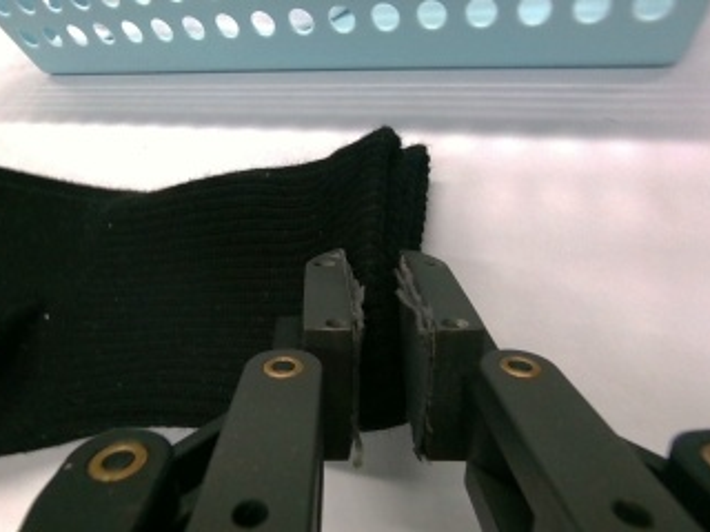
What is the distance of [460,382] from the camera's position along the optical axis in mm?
74

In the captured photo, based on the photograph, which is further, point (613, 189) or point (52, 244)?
point (52, 244)

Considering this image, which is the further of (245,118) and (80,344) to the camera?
(245,118)

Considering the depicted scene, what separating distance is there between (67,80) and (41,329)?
0.139 meters

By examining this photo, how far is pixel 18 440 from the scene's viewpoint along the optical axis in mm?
114

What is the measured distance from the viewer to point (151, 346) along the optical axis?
121 mm

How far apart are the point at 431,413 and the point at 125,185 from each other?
148 millimetres

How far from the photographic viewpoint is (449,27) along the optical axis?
0.153 metres

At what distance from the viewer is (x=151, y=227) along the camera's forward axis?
0.150 metres

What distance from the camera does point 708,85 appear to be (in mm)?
143

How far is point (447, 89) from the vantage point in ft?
0.539

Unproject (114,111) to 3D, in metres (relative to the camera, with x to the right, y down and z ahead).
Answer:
(-0.103, -0.066, 0.200)

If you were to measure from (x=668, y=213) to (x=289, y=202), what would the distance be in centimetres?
9.9

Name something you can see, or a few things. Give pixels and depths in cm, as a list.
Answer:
- ribbed cuff [198,267]: 13.6 cm

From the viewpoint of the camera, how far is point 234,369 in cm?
10.5

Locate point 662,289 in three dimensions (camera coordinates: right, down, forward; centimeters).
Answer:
(7.1, 0.5, 11.5)

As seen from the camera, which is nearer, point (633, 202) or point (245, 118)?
point (633, 202)

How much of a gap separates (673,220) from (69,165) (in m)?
0.206
